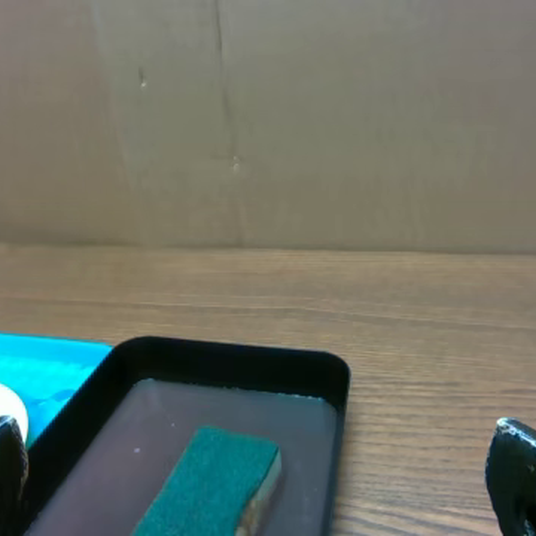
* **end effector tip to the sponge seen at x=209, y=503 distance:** 196 mm.
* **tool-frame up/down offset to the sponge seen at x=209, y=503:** Down by 157 mm.
